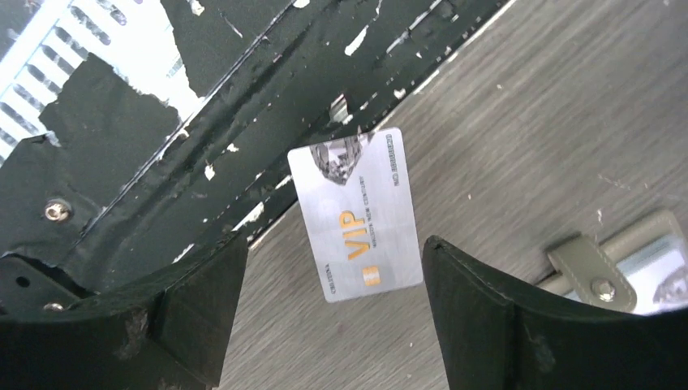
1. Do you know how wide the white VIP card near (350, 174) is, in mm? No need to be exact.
~54 mm.
